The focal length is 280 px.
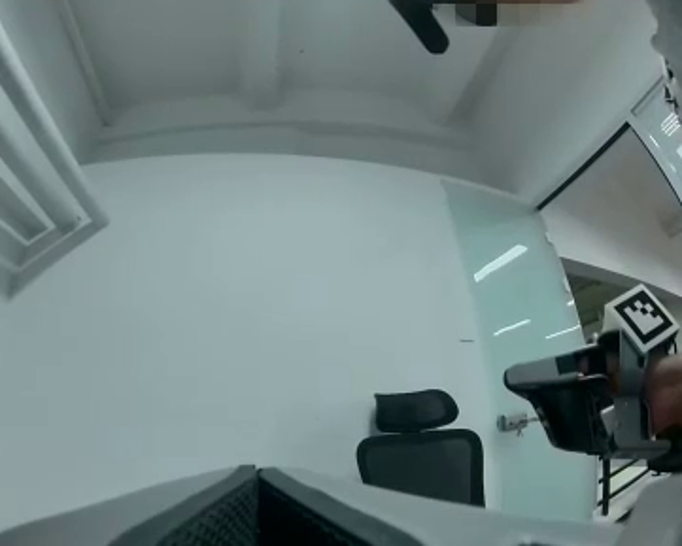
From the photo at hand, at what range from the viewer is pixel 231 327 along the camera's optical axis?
44.07 inches

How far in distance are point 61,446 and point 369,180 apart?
2.113 m

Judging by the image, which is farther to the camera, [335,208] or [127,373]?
[335,208]

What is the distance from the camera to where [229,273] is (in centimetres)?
123.8

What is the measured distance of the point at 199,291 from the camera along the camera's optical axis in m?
1.154

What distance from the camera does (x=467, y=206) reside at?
1.945m

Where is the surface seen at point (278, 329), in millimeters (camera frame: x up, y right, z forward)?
(-239, -260, 1179)

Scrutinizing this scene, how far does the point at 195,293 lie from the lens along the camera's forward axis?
1.144m

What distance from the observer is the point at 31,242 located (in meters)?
0.999

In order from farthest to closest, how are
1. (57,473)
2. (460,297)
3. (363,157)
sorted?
1. (363,157)
2. (460,297)
3. (57,473)

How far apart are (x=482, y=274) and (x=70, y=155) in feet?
7.005

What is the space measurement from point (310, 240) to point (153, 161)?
3.513ft

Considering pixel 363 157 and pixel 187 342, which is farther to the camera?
pixel 363 157

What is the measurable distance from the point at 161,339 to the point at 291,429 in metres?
0.671

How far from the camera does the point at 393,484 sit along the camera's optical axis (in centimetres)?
84.2

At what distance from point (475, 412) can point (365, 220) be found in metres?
1.120

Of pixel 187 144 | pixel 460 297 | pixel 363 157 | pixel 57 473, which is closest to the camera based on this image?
pixel 57 473

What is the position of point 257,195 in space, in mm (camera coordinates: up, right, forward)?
(429, -428, 1504)

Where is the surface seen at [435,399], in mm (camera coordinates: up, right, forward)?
(-494, 405, 1109)

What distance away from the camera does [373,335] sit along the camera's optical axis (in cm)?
129.9

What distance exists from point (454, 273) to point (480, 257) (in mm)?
264

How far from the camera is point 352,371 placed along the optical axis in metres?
1.188
